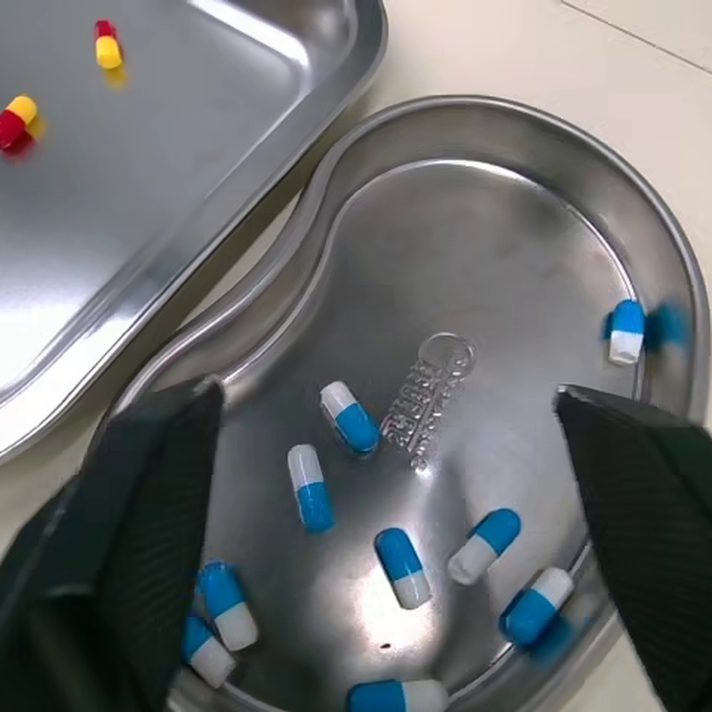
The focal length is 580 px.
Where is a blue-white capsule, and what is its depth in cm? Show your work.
Pixel: (401, 562)
Edge pixels: (386, 529), (419, 604)
Size in pixels = sqrt((419 - 386)^2 + (604 - 529)^2) = 82 px
Physical size ≈ 1.8 cm
Depth = focal length * physical size / size in pixels = 580 * 1.8 / 82 = 12.7 cm
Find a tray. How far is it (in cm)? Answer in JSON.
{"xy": [460, 245], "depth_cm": 17.9}
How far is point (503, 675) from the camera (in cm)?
12.3
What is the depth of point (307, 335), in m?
0.159
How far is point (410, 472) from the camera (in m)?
0.149
